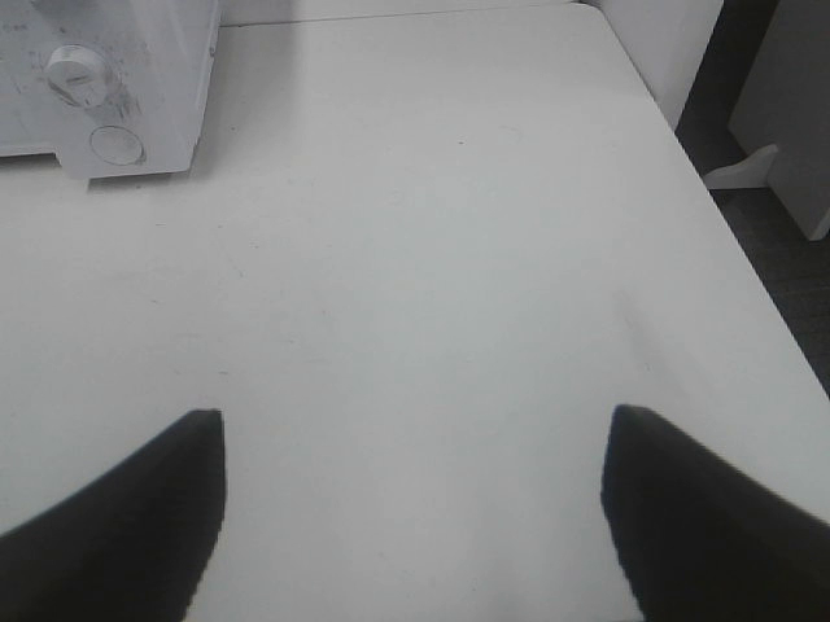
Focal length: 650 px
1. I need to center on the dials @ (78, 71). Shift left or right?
Looks like left.
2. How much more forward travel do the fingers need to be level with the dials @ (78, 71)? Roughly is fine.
Around 13 inches forward.
